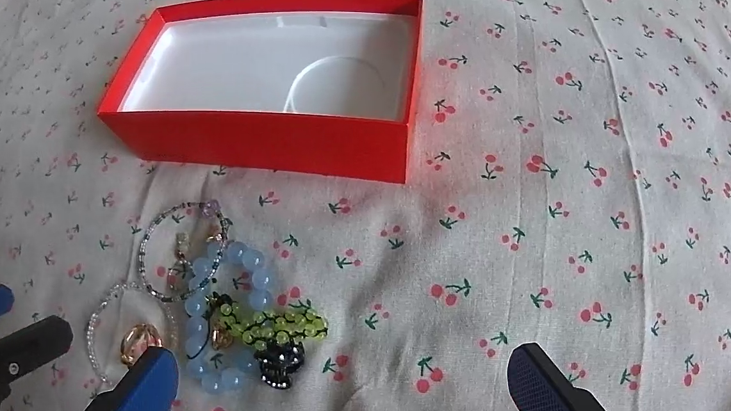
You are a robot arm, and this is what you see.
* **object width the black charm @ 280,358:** 2.0 centimeters
